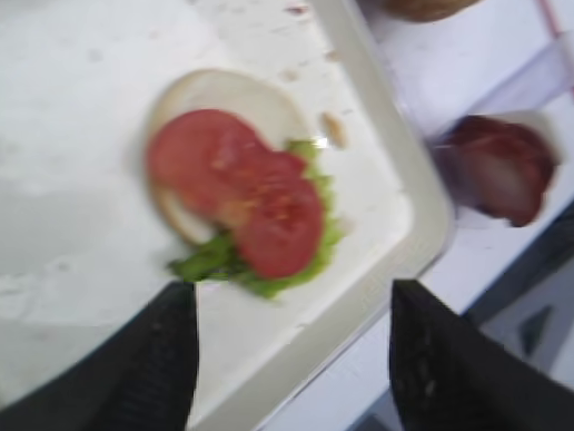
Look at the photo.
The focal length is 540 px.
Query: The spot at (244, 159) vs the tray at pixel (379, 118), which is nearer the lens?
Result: The spot at (244, 159), by the look of it.
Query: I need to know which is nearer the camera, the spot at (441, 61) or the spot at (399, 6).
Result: The spot at (399, 6) is nearer.
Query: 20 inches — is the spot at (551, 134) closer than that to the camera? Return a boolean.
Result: true
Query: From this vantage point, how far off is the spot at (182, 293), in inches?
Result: I'd say 4.3 inches.
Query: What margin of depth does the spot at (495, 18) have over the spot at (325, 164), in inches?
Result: I'd say 2.4 inches.
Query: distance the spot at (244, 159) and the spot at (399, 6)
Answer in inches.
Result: 4.6 inches
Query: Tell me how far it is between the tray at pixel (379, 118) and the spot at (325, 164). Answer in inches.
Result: About 1.7 inches.
